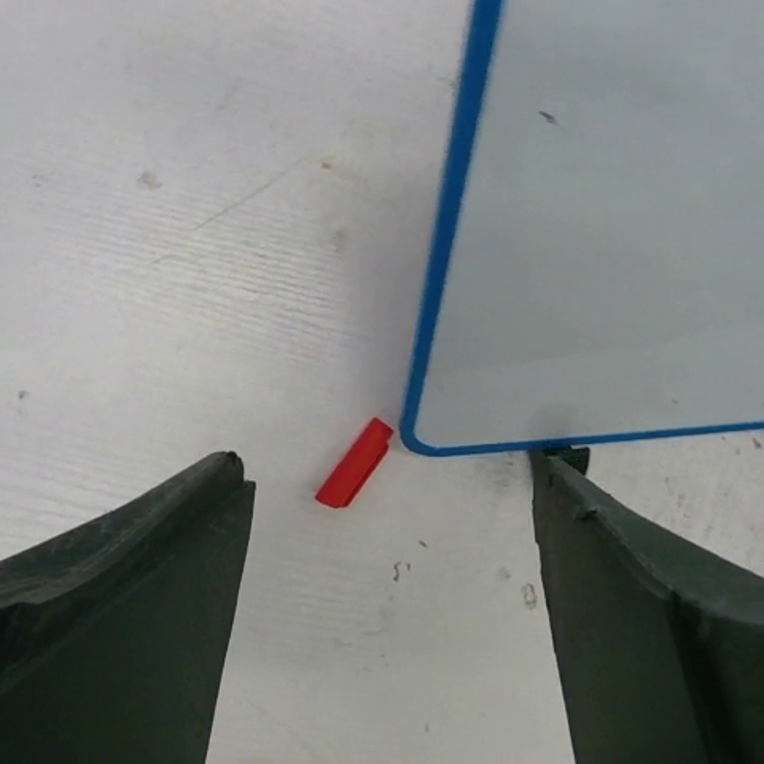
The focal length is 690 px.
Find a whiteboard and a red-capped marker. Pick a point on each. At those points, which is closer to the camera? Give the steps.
Whiteboard: at (763, 231), depth ≈ 20.1 cm
Red-capped marker: at (336, 494), depth ≈ 28.4 cm
Compare the depths: 20.1 < 28.4
Closer to the camera: whiteboard
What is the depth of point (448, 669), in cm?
30.6
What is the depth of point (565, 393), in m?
0.257
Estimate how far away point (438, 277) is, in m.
0.195
